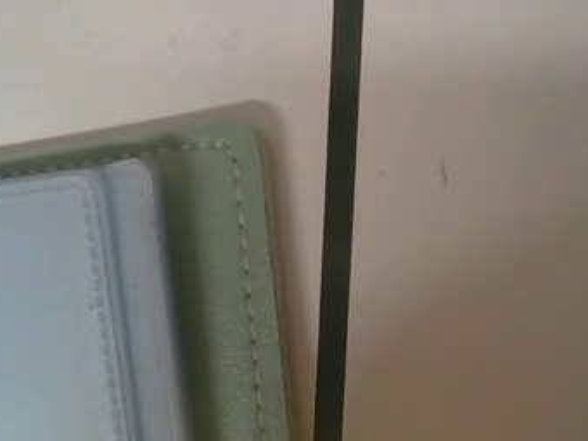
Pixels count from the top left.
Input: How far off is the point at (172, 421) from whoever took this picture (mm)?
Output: 94 mm from the camera.
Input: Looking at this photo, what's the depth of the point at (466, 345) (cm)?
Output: I'd estimate 8.5 cm.
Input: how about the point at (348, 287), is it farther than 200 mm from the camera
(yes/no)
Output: No
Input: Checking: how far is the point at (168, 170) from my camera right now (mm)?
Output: Approximately 96 mm.
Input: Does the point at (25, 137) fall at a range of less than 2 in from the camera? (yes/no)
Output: No
